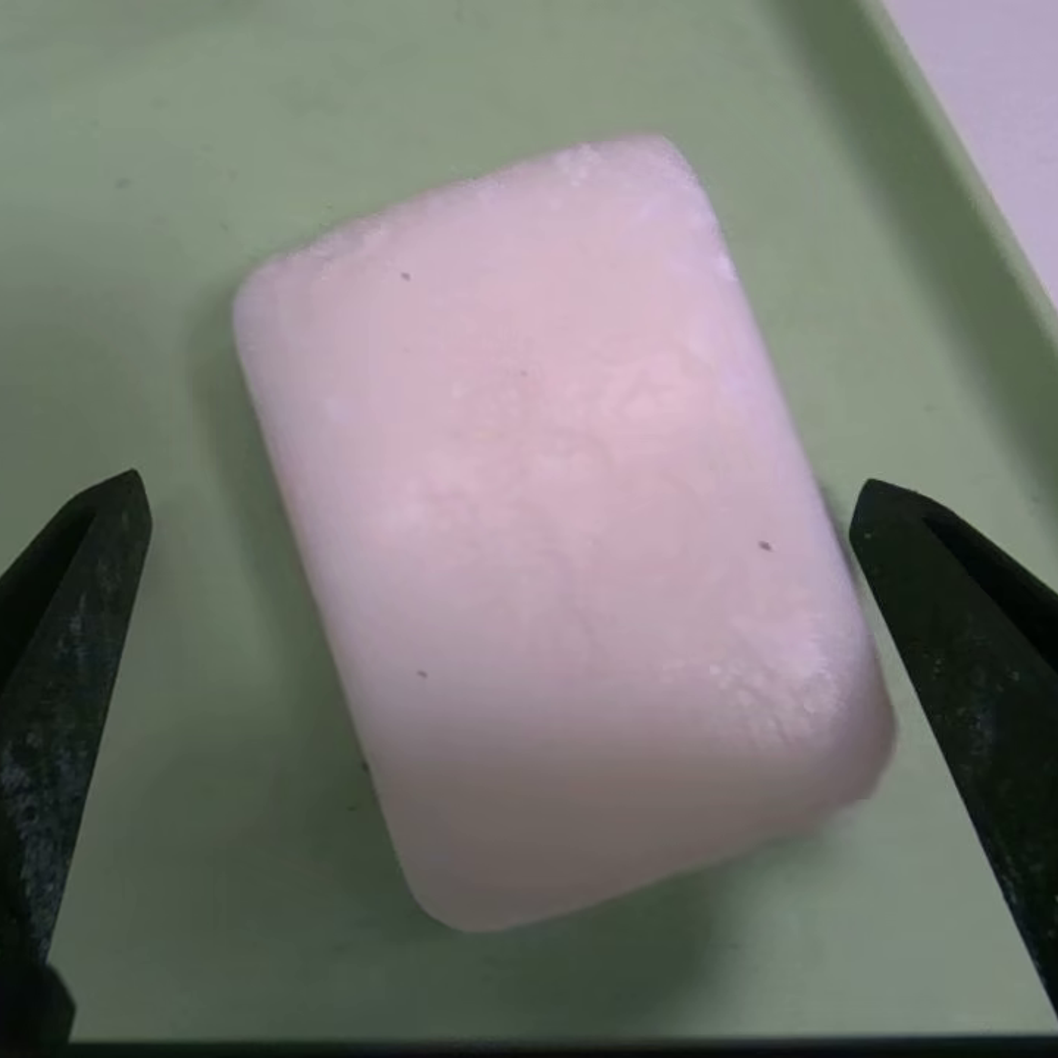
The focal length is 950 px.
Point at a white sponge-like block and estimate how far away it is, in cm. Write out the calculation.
Location: (575, 563)
Opposite edges: (450, 187), (674, 872)
Span in pixels = sqrt((674 - 450)^2 + (872 - 187)^2) = 721 px
Real span ≈ 8.2 cm
Distance = focal length * real span / span in pixels = 950 * 8.2 / 721 = 10.8 cm
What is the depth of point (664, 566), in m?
0.105
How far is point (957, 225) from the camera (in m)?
0.135
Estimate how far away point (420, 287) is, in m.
0.108
